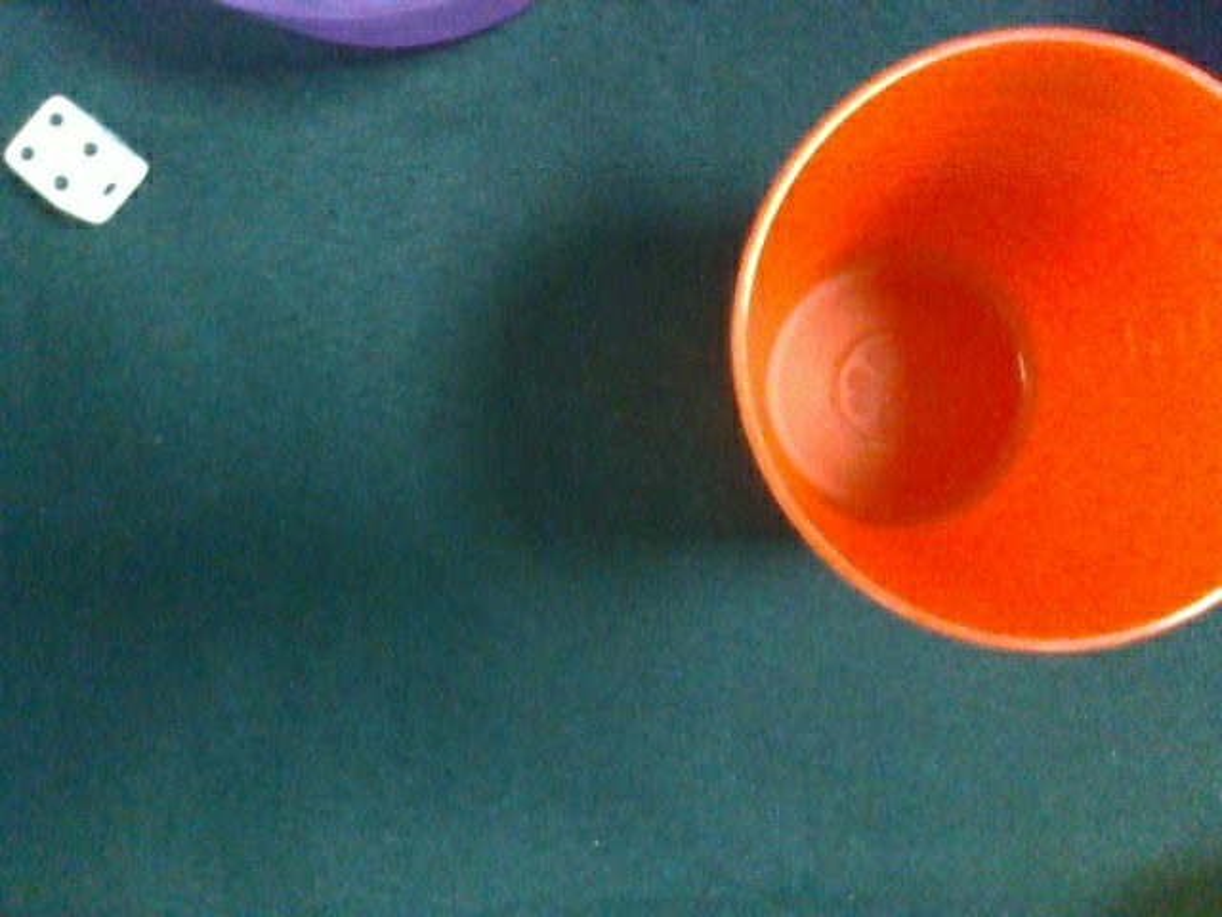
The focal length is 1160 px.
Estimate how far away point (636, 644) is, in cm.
22.9
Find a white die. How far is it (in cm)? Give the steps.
Location: (77, 161)
Opposite edges: (46, 199), (104, 126)
Apparent span = √((104 − 46)² + (199 − 126)²) = 93 px
Actual span ≈ 1.7 cm
Distance = focal length × actual span ÷ apparent span = 1160 × 1.7 ÷ 93 = 21.2 cm
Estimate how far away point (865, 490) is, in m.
0.226
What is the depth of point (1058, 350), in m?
0.215
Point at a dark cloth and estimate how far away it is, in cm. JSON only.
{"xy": [382, 633], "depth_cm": 23.0}
